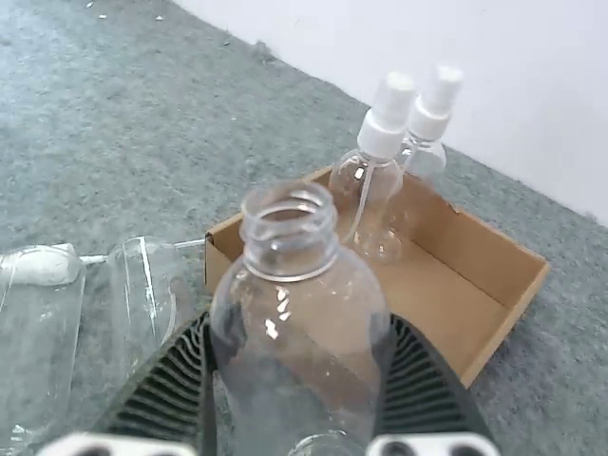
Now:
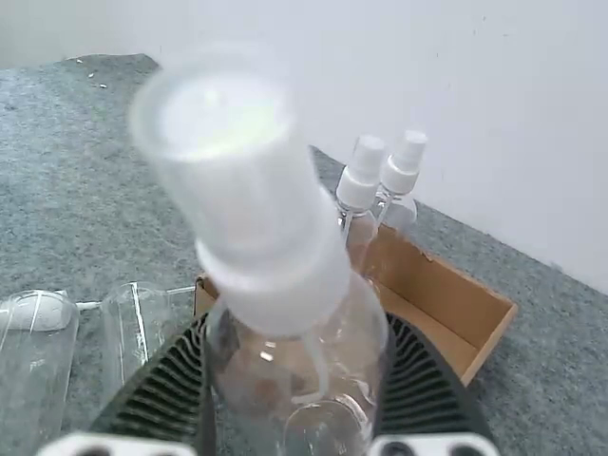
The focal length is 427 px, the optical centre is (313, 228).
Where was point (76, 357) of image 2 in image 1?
[85, 312]
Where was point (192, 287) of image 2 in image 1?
[203, 240]
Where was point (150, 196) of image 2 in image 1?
[157, 139]
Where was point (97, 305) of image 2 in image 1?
[104, 259]
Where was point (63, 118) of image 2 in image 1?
[61, 53]
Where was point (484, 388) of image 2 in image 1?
[509, 347]
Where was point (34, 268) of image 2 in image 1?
[38, 218]
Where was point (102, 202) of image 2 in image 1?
[106, 147]
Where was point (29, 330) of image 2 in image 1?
[35, 284]
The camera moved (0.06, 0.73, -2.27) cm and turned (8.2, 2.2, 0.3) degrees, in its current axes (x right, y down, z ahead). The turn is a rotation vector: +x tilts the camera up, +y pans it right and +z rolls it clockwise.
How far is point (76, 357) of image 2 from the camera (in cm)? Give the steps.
Match in image 1: (85, 312)
Lens distortion: small
Corrected for the turn = (85, 312) rotated by (-8.2, -2.2, -0.3) degrees = (54, 382)
Shift in y = 382 − 357 = 25 px
Pixels from centre = 382 − 228 = 154 px
Depth = (focal length × move down − pixels from centre × move ahead) / shift = (427 × 0.73 − 154 × (-2.27)) / 25 = (311.71 − (-349.58)) / 25 = 661.29 / 25 = 26.5 cm
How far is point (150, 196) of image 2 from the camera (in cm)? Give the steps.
Match in image 1: (157, 139)
Lens distortion: small
Corrected for the turn = (157, 139) rotated by (-8.2, -2.2, -0.3) degrees = (141, 201)
Shift in x = 141 − 150 = -9 px, too small to triangulate
Estimated depth ≈ 39.7 cm
